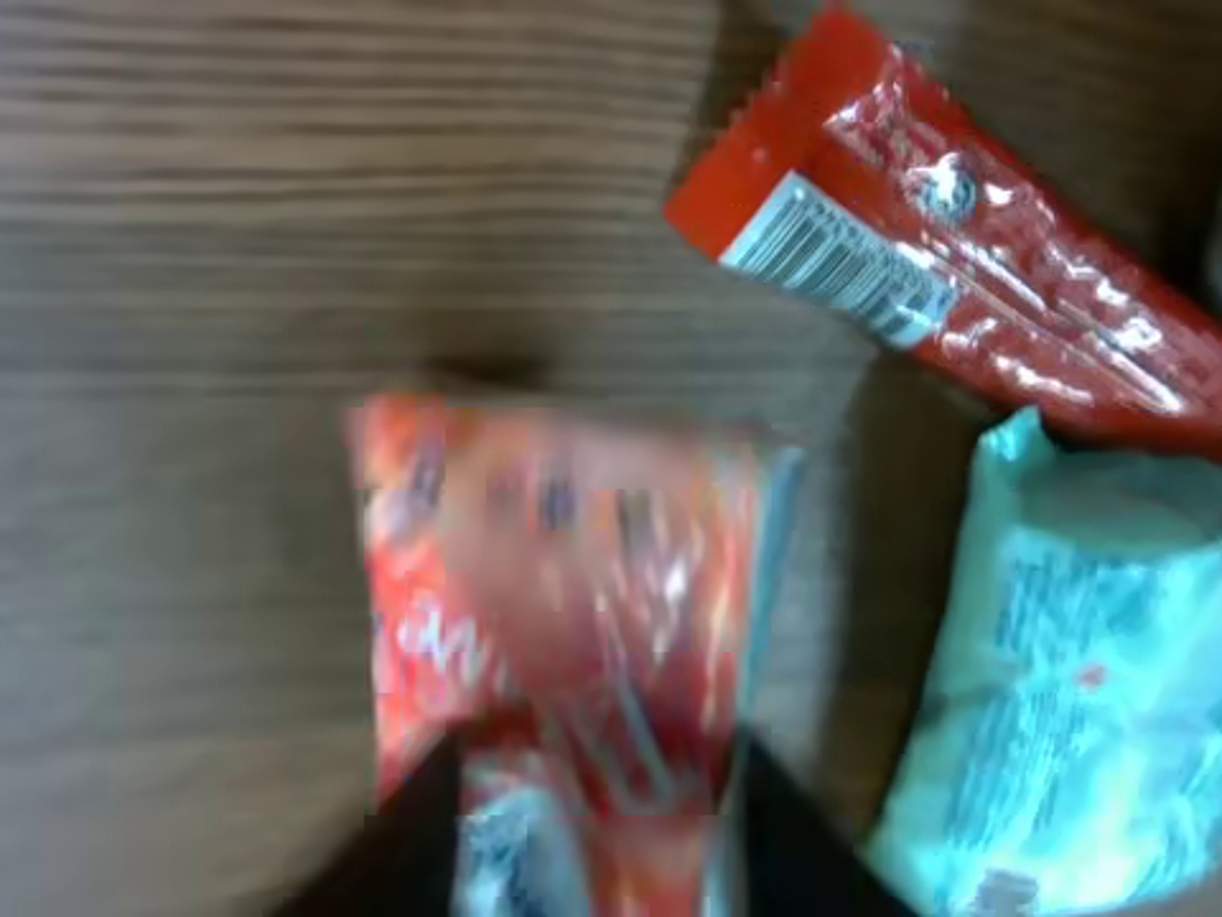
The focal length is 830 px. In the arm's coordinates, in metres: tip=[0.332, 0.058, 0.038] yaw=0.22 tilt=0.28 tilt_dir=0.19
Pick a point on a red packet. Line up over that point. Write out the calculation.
Red packet: at (556, 612)
Going straight down, the gripper lands at: (598, 759)
Gap right in the image ≈ -0.005 m
Gap up in the image ≈ 0.021 m
Image right, in the arm's axes = (cos(yaw), sin(yaw)) = (cos(0.22), sin(0.22)) = (0.976, 0.218)
Image up, in the arm's axes = (-sin(yaw), cos(yaw)) = (-0.218, 0.976)
Move = gap right × image right + gap up × image up = -0.005 × (0.976, 0.218) + 0.021 × (-0.218, 0.976) = (-0.009, 0.019) m
New position = tip + move = (0.332, 0.058) + (-0.009, 0.019) = (0.323, 0.077) m
Distance to move = √((-0.009)² + 0.019²) = 0.021 m
Lined up before moving (within 0.02 m)? 0.021 ≥ 0.02, so no
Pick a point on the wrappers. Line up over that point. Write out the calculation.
Wrappers: at (991, 255)
Going straight down, the gripper lands at: (598, 759)
Gap right in the image ≈ 0.067 m
Gap up in the image ≈ 0.049 m
Image right, in the arm's axes = (cos(yaw), sin(yaw)) = (cos(0.22), sin(0.22)) = (0.976, 0.218)
Image up, in the arm's axes = (-sin(yaw), cos(yaw)) = (-0.218, 0.976)
Move = gap right × image right + gap up × image up = 0.067 × (0.976, 0.218) + 0.049 × (-0.218, 0.976) = (0.055, 0.062) m
New position = tip + move = (0.332, 0.058) + (0.055, 0.062) = (0.387, 0.120) m
Distance to move = √(0.055² + 0.062²) = 0.083 m
Lined up before moving (within 0.02 m)? 0.083 ≥ 0.02, so no
